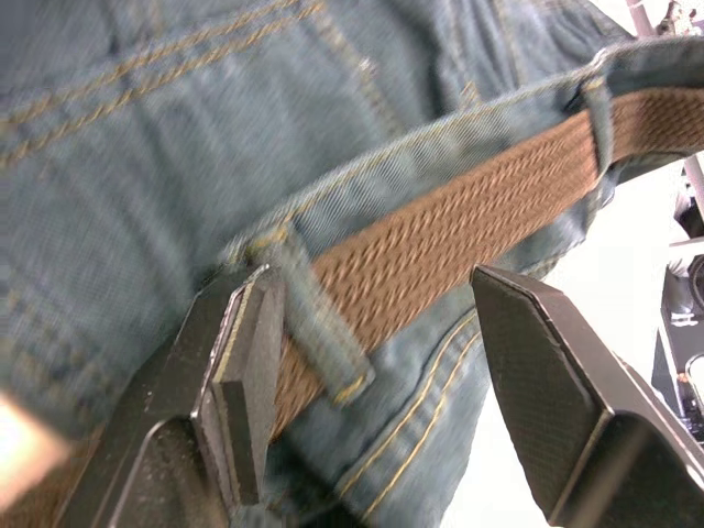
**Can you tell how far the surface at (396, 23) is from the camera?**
17.4 cm

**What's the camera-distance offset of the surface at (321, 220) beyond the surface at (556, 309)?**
4.4 cm

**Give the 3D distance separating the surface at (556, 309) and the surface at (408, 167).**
7.0 cm

